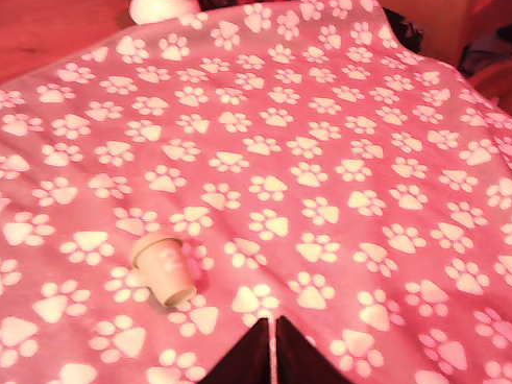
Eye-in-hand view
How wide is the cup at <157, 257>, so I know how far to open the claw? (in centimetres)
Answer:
3.0 cm.
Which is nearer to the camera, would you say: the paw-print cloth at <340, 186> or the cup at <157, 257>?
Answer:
The cup.
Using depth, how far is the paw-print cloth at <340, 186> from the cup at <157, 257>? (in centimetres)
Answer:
18.7 cm.
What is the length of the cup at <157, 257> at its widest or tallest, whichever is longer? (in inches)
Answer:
2.0 in.
